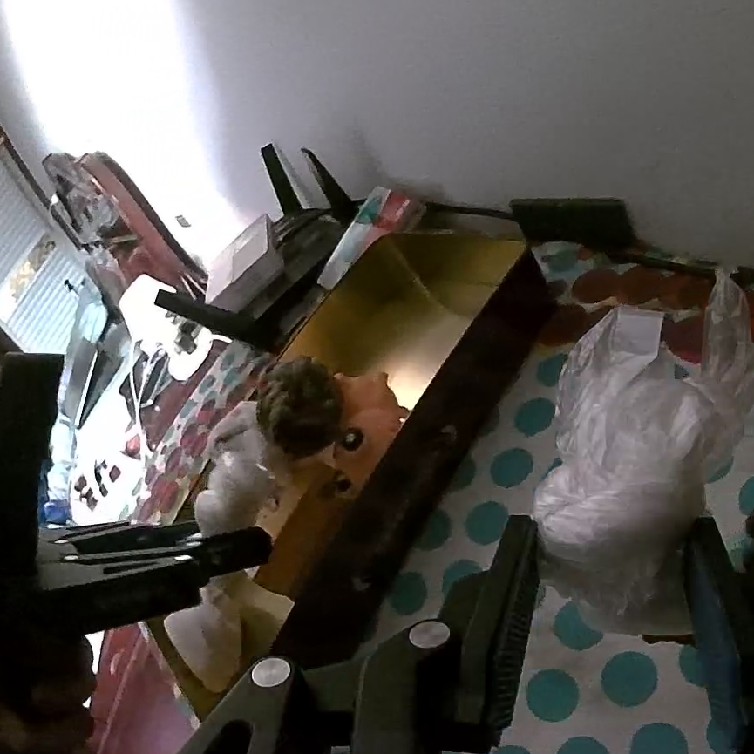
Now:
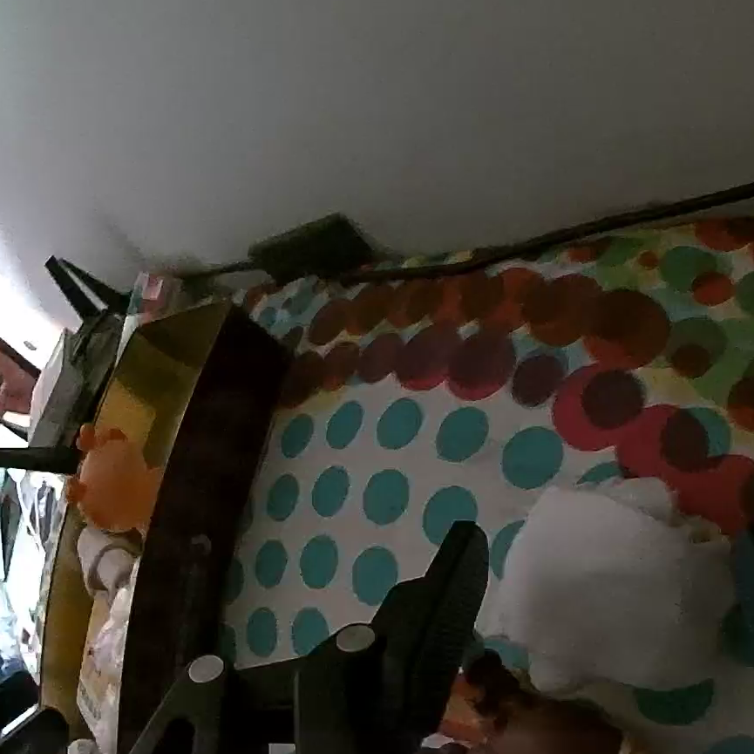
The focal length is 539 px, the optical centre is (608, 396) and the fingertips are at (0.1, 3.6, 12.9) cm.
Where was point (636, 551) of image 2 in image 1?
out of view
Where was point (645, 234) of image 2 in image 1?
out of view
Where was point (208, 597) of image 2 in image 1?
[435, 480]
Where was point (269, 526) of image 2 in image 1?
[515, 437]
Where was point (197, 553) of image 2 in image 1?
[441, 442]
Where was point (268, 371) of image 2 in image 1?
[535, 311]
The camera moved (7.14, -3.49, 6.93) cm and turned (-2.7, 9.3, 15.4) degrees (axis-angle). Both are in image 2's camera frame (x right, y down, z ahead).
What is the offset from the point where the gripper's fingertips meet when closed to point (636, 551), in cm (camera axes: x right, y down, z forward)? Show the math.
In image 1: out of view, so can't triangulate
Depth ≈ 12.2 cm
Right of the camera = (x − centre x) × depth ÷ focal length = (636 − 608) × 12.2 ÷ 539 = 0.6 cm
Down from the camera = (y − centre y) × depth ÷ focal length = (551 − 396) × 12.2 ÷ 539 = 3.5 cm
From the fingertips = (right, down, depth) − fingertips = (0.6, 3.5, 12.2) − (0.1, 3.6, 12.9) = (0.5, -0.1, -0.7) cm
Would closing now pinch that exact spot? yes
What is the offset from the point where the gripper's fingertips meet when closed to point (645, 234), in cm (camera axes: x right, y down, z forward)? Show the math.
In image 1: out of view, so can't triangulate
Depth ≈ 23.0 cm
Right of the camera ≈ 1.6 cm
Down from the camera ≈ -7.1 cm
From the fingertips = (right, down, depth) − fingertips = (1.6, -7.1, 23.0) − (0.1, 3.6, 12.9) = (1.5, -10.7, 10.1) cm
Would closing now pinch that exact spot? no
